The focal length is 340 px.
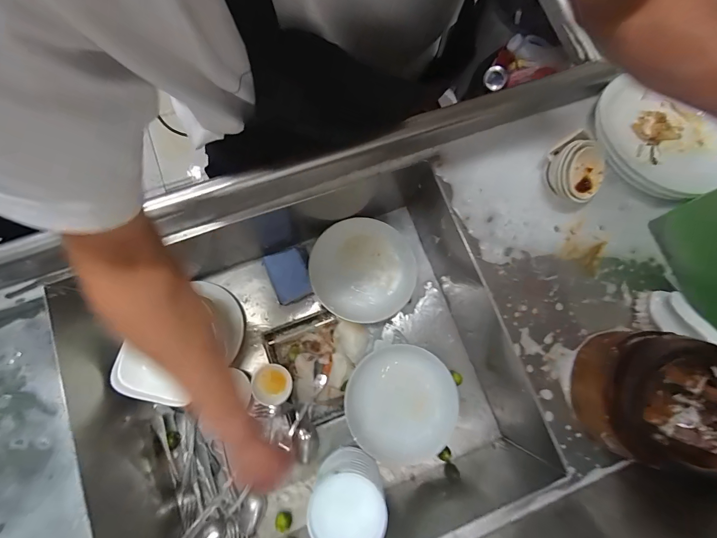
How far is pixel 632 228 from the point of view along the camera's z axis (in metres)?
0.558

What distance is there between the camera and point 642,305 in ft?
1.661

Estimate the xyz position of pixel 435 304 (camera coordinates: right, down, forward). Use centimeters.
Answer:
(16.2, 7.3, 71.1)

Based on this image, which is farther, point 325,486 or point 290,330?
point 290,330

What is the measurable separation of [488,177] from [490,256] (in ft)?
0.444

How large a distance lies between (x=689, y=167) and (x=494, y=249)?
374 mm

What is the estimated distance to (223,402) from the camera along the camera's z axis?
0.366 metres

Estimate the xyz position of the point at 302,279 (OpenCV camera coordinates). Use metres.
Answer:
(-0.113, 0.021, 0.698)

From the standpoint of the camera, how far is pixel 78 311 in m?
0.584

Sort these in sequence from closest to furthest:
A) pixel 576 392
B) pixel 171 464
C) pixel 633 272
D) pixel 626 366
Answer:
pixel 626 366, pixel 576 392, pixel 633 272, pixel 171 464

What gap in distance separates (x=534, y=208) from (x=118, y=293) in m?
0.556

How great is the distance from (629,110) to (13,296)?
98.6cm

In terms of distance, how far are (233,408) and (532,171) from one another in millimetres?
562

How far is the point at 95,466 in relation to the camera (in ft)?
1.827

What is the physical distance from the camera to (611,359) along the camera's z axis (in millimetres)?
435

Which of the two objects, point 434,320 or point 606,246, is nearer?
point 606,246

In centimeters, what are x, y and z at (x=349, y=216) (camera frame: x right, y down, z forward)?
(-1.6, -10.5, 68.9)

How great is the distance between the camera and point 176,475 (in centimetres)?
61.8

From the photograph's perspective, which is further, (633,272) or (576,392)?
(633,272)

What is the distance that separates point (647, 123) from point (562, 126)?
125 millimetres

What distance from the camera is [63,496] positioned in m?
0.479

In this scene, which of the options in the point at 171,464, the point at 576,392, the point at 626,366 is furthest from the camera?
the point at 171,464

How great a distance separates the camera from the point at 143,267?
30.5cm
